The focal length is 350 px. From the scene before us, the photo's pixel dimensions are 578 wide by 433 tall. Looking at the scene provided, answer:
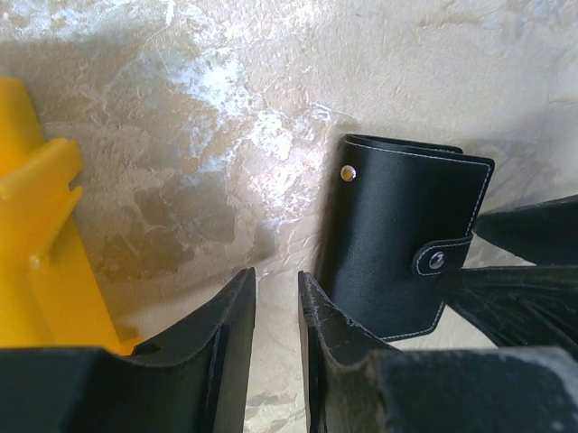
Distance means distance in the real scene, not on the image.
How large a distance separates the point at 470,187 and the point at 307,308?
0.114m

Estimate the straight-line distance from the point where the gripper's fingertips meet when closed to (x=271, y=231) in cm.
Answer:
2.5

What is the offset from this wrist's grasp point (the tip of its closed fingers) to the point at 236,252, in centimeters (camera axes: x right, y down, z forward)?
(-1.9, -0.9, 1.3)

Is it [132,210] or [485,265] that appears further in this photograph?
[485,265]

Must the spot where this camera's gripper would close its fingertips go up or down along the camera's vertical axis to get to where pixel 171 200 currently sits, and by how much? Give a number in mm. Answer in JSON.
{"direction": "up", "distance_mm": 32}

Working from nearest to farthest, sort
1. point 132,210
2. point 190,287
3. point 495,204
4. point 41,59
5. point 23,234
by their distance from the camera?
point 23,234 → point 41,59 → point 132,210 → point 190,287 → point 495,204

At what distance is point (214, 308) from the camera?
9.9 cm

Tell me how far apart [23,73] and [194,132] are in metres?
0.056

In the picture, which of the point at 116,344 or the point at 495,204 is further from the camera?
the point at 495,204

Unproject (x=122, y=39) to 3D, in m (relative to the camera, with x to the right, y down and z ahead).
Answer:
(-0.058, -0.061, 0.118)

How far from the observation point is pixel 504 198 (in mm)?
207

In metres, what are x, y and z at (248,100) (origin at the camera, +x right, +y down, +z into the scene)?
(-0.018, -0.047, 0.139)

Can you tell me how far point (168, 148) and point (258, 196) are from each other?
4.2 cm

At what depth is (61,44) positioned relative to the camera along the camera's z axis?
11.3 cm

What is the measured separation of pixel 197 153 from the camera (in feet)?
0.459

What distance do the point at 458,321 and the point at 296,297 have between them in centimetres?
12.5

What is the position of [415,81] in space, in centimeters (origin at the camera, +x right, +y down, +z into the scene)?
(5.5, -6.3, 16.0)

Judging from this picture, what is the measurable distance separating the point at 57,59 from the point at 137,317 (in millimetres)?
106

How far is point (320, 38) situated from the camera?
139 mm

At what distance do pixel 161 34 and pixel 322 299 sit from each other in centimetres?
10.5

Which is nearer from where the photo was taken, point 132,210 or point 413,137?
point 132,210

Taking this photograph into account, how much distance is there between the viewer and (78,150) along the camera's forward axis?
0.124 m

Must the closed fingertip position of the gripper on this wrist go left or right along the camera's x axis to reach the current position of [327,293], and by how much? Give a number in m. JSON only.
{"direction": "right", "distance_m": 0.024}

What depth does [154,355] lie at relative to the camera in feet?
0.212

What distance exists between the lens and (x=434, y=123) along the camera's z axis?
17.1 centimetres

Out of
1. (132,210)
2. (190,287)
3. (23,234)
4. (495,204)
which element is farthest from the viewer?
(495,204)

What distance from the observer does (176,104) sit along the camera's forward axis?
0.131 m
